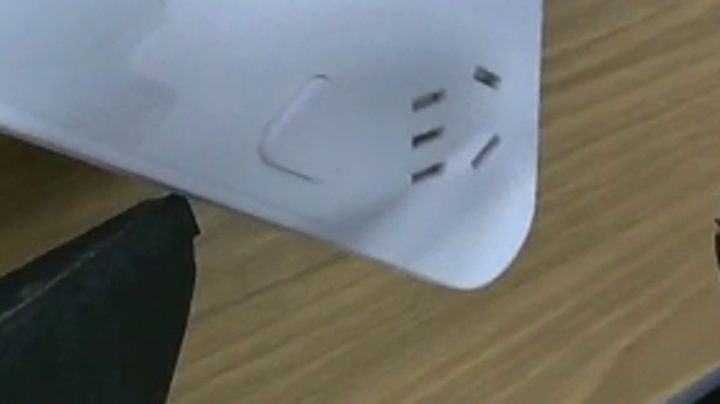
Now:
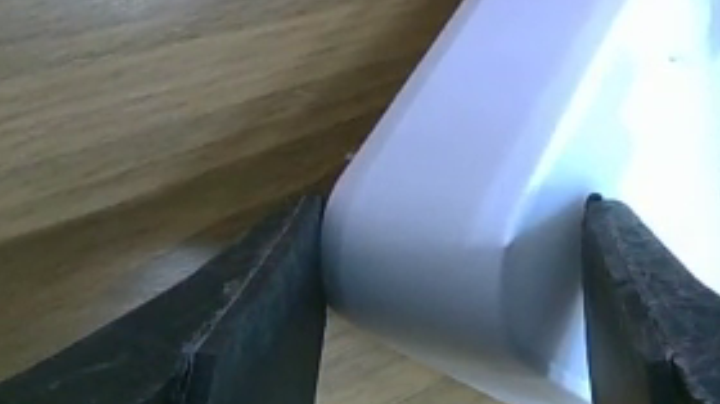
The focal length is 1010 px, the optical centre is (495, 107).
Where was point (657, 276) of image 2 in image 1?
on the gripper
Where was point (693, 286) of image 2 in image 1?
on the gripper
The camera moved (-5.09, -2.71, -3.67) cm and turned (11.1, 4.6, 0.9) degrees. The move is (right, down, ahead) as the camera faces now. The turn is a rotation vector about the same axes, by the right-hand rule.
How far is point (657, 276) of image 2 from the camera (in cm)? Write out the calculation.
Match in image 1: it moves with the camera, so can't triangulate
Depth by eye: about 10.9 cm
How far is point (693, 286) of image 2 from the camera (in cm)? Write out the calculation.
Match in image 1: it moves with the camera, so can't triangulate
Depth by eye: about 10.6 cm
